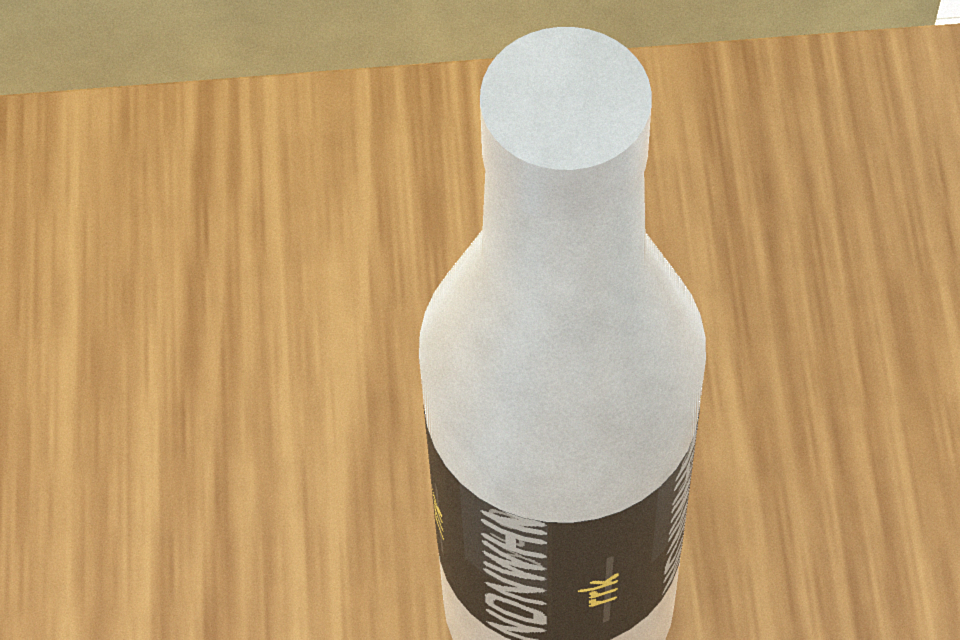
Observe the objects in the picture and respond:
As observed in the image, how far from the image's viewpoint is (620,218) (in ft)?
1.414

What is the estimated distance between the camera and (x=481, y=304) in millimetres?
465

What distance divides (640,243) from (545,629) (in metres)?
0.140

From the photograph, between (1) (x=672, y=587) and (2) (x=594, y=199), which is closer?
(2) (x=594, y=199)

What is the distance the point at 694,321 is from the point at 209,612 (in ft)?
0.615

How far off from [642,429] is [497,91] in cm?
9.4

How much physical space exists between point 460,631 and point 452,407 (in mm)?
125

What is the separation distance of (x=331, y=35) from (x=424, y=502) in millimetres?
224

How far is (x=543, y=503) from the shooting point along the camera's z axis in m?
0.495

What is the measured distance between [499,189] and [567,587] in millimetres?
139

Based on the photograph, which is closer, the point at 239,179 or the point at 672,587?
the point at 672,587

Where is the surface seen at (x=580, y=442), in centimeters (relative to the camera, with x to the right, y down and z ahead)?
(2.0, 2.5, 47.7)

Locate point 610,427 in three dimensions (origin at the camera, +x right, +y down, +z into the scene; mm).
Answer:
(26, 21, 476)

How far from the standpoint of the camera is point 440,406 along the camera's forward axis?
1.605 feet

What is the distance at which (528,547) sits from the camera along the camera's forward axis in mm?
517

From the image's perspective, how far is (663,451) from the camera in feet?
1.612

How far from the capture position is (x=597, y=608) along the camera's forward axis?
549 mm

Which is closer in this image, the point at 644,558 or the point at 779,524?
the point at 644,558

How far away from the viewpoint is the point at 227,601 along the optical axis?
0.620 m

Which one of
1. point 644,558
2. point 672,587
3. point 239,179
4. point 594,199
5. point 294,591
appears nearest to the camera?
point 594,199

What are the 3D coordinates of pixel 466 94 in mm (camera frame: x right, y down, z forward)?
(-4, -66, 694)

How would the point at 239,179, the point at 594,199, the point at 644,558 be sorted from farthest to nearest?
the point at 239,179 → the point at 644,558 → the point at 594,199

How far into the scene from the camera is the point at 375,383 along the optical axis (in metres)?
0.649
